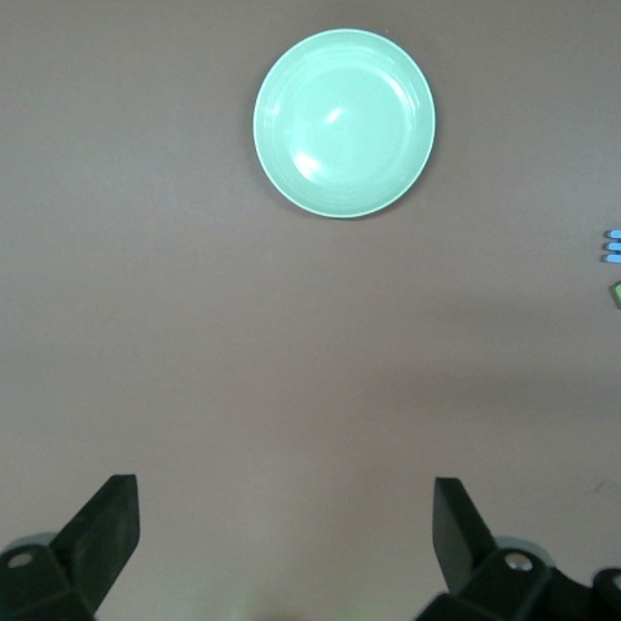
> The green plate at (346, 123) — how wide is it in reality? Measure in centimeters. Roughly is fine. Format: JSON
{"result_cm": 20}
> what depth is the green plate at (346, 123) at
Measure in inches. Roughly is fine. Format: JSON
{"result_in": 22}
